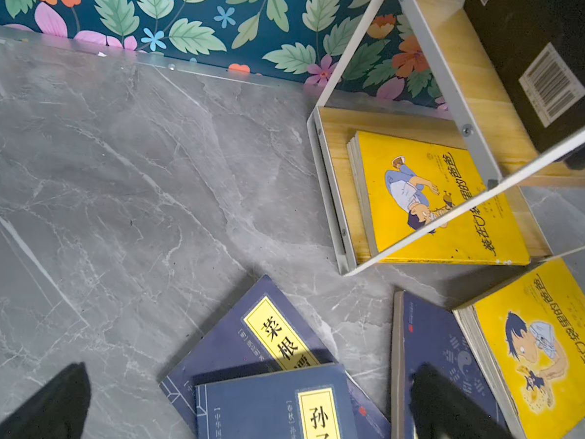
L/R offset to the yellow book located at (432, 198) from the tips?

Right by 219 mm.

How far past the fingertips, in the pointing direction, is the yellow book located at (432, 198)?

284 mm.

